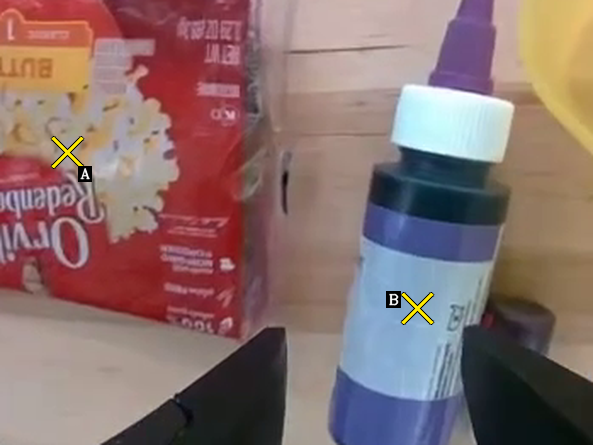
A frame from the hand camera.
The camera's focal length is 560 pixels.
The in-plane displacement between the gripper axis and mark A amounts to 9.2 centimetres to the left and 3.0 centimetres up.
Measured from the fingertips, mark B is 2.6 centimetres away.
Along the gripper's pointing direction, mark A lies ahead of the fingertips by 7.3 centimetres.
